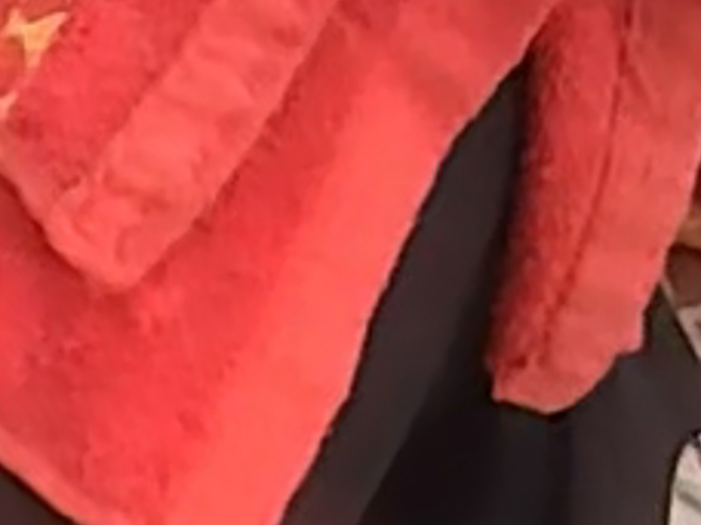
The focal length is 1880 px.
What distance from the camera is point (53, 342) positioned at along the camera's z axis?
34.2 centimetres

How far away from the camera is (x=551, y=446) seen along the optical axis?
0.526 meters

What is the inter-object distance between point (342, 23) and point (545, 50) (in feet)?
0.182

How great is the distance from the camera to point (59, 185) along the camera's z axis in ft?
1.116

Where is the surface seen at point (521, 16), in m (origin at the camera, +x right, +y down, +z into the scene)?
(0.031, -0.046, 0.354)

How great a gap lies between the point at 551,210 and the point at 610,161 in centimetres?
1.6

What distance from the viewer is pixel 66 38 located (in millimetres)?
349

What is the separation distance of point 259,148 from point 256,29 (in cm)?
2.2

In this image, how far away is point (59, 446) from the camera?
34.0 centimetres

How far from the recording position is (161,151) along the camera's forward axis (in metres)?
0.341

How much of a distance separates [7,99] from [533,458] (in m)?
0.213

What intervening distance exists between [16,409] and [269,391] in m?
0.046

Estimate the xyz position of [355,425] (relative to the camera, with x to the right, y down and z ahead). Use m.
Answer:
(0.001, 0.036, 0.421)

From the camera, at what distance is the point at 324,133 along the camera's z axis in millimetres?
353

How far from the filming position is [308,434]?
0.350 metres

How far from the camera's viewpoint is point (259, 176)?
34.8cm

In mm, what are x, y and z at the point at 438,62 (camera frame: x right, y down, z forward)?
(16, -38, 358)

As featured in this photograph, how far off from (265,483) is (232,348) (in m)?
0.025
